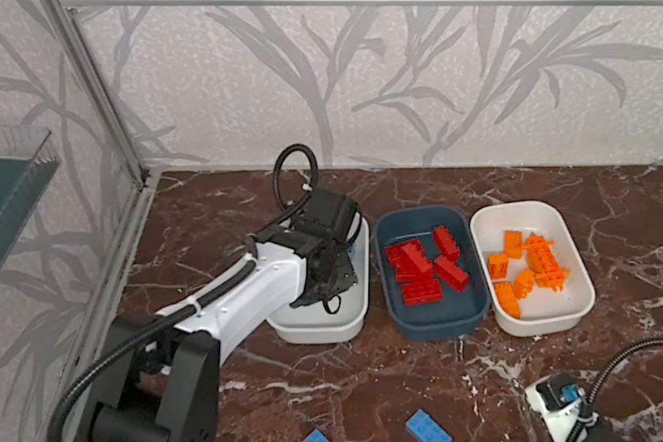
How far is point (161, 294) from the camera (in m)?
1.054
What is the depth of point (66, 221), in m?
1.035
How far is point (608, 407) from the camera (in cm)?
92.3
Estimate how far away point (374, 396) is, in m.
0.932
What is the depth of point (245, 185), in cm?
121.0
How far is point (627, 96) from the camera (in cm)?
115.2
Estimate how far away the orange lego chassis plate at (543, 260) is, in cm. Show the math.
Actual size ≈ 11.3 cm
Edge pixels: (529, 232), (557, 289)
Apparent size = √((557 - 529)² + (289 - 232)²) = 64 px
Focal length ≈ 610 px
Distance from the camera = focal length × actual size / apparent size = 610 × 11.3 / 64 = 107.7 cm
